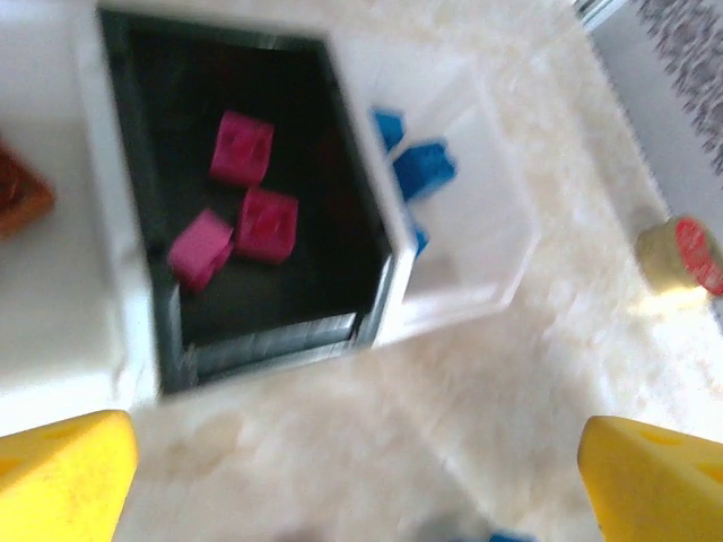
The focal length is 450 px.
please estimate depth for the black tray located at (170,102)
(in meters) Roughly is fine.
It's roughly 0.26 m from the lens.

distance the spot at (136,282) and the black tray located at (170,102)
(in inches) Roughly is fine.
About 6 in apart.

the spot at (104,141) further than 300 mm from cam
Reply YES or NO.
NO.

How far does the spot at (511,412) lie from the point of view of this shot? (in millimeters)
The spot at (511,412) sits about 337 mm away.

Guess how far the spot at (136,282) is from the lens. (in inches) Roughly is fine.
It's roughly 7 in from the lens.

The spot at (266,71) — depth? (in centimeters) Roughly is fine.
About 26 cm from the camera.

